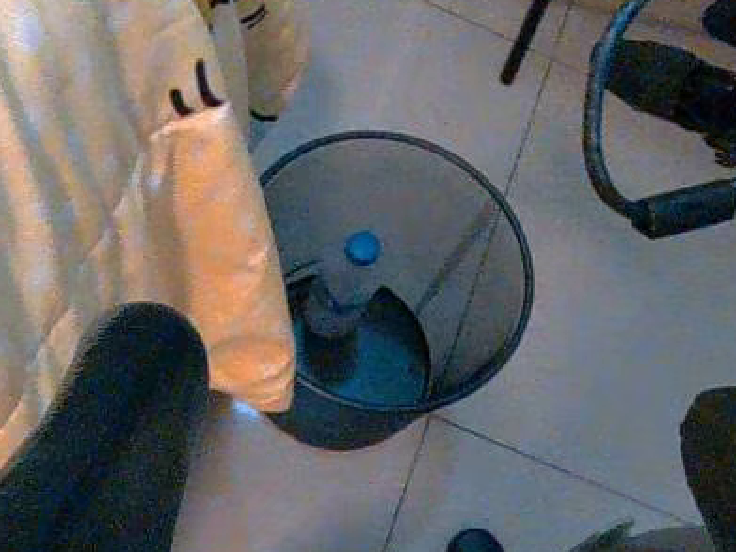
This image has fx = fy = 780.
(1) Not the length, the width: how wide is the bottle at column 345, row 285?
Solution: 5.4 centimeters.
